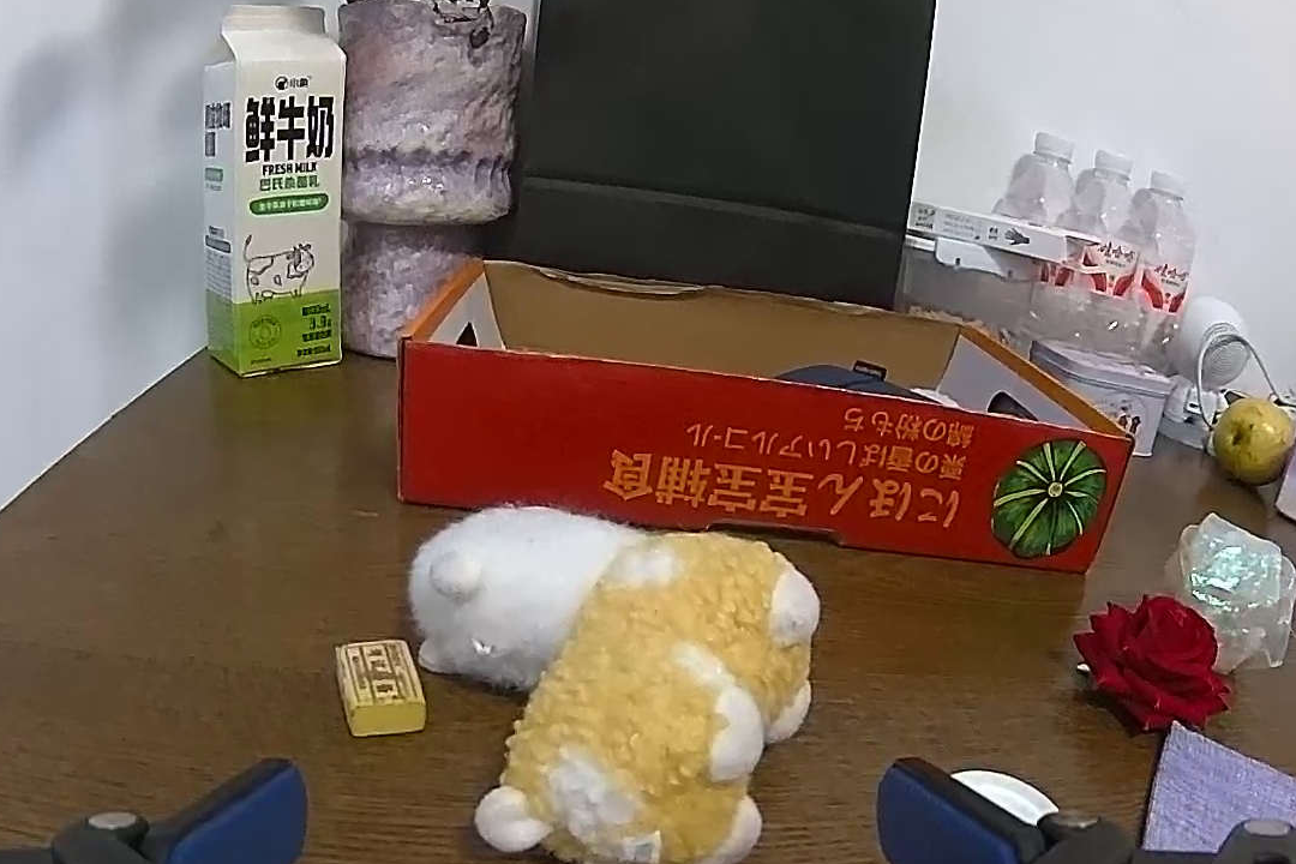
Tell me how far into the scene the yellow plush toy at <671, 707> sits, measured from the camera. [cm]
Approximately 18.5 centimeters
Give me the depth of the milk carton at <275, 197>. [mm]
Approximately 482 millimeters
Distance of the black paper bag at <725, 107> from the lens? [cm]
Approximately 51.3 centimeters
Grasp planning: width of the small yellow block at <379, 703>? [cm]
Approximately 2.3 centimeters
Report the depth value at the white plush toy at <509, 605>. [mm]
Approximately 241 millimeters
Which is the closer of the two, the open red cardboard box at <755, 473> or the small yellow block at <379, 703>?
The small yellow block
